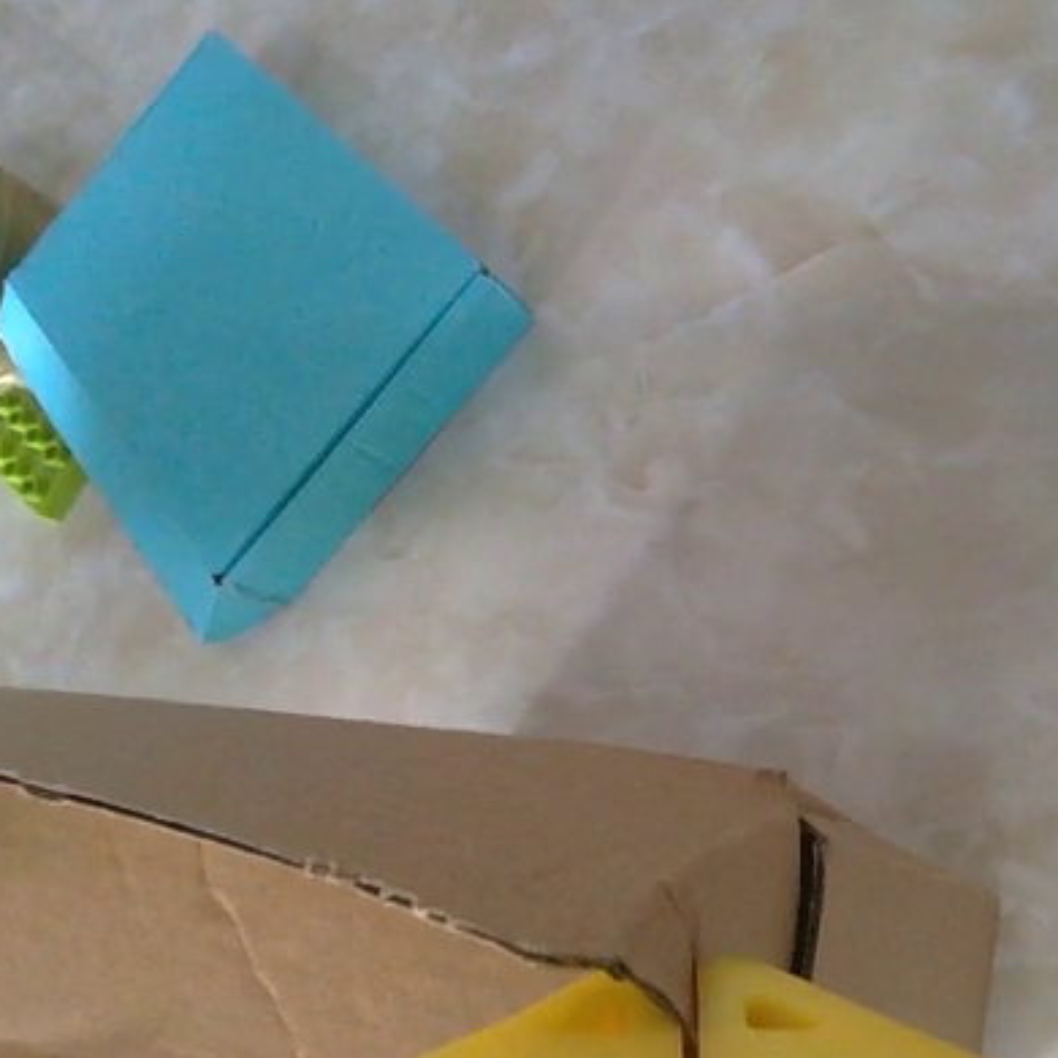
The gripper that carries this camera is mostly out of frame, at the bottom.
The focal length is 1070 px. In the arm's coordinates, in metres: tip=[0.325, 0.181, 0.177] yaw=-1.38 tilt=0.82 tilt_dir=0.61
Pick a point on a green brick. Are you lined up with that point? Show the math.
Green brick: at (28, 459)
Going straight down, the gripper lands at: (977, 962)
Gap right in the picture: about -0.351 m
Gap up in the picture: about 0.185 m
Picture right, in the arm's axes = (cos(yaw), sin(yaw)) = (cos(-1.38), sin(-1.38)) = (0.190, -0.982)
Picture up, in the arm's axes = (-sin(yaw), cos(yaw)) = (0.982, 0.190)
Move = gap right * picture right + gap up * picture up = -0.351 * (0.190, -0.982) + 0.185 * (0.982, 0.190) = (0.115, 0.380) m
Target = tip + move = (0.325, 0.181) + (0.115, 0.380) = (0.440, 0.561) m
Distance to move = sqrt(0.115^2 + 0.380^2) = 0.397 m
Lined up (within 0.02 m)? 0.397 >= 0.02, so no
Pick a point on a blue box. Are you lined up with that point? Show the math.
Blue box: at (245, 405)
Going straight down, the gripper lands at: (977, 962)
Gap right in the picture: about -0.216 m
Gap up in the picture: about 0.171 m
Picture right, in the arm's axes = (cos(yaw), sin(yaw)) = (cos(-1.38), sin(-1.38)) = (0.190, -0.982)
Picture up, in the arm's axes = (-sin(yaw), cos(yaw)) = (0.982, 0.190)
Move = gap right * picture right + gap up * picture up = -0.216 * (0.190, -0.982) + 0.171 * (0.982, 0.190) = (0.127, 0.245) m
Target = tip + move = (0.325, 0.181) + (0.127, 0.245) = (0.452, 0.426) m
Distance to move = sqrt(0.127^2 + 0.245^2) = 0.276 m
Lined up (within 0.02 m)? 0.276 >= 0.02, so no
